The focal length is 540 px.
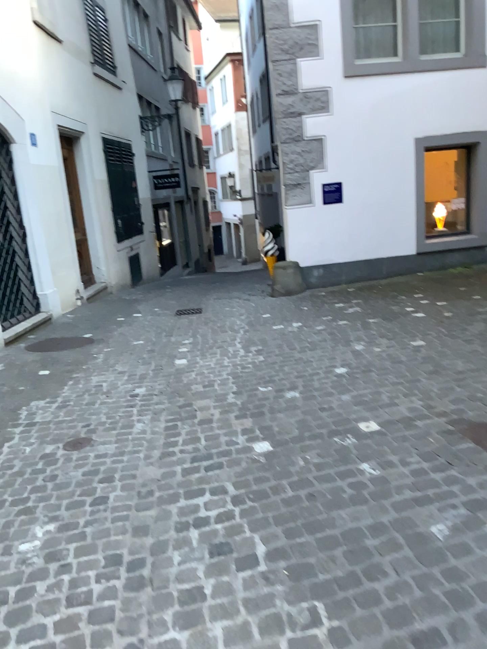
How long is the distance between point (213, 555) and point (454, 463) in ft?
3.79

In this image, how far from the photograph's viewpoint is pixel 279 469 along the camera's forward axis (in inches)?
103

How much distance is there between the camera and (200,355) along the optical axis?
15.9ft

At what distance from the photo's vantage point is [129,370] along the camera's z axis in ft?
15.0

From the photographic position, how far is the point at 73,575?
2021 mm

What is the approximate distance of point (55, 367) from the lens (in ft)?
15.7

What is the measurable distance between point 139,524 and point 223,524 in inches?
14.6

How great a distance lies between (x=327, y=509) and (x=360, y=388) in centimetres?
140

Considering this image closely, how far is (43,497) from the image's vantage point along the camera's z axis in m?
2.61

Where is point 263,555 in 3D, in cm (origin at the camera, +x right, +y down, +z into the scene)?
(8, 88, 200)

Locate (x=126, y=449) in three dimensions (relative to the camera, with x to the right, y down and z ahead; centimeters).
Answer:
(-65, 74, 307)

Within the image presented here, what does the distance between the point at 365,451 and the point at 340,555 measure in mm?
790

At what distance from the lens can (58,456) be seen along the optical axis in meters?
3.03

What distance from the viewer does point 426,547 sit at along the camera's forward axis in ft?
6.24

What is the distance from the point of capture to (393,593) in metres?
1.73

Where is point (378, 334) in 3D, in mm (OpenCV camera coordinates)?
(1178, 150, 4703)

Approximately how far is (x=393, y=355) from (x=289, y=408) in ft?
3.80

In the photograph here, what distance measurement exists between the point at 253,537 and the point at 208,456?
0.80m
